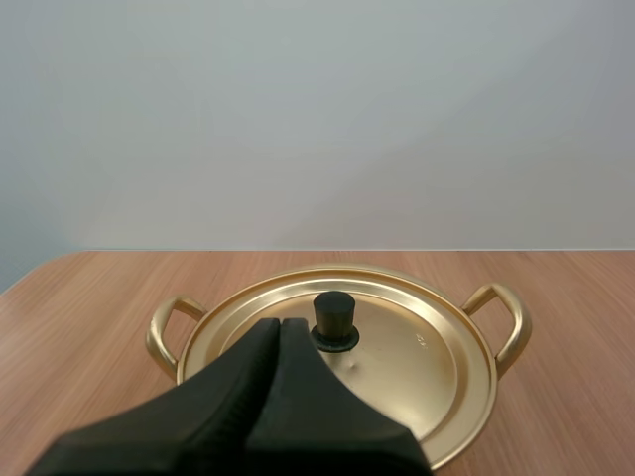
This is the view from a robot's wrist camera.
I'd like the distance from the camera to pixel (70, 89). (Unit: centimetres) 37.0
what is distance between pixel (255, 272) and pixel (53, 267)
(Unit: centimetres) 23.8
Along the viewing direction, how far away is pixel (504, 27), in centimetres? 32.9
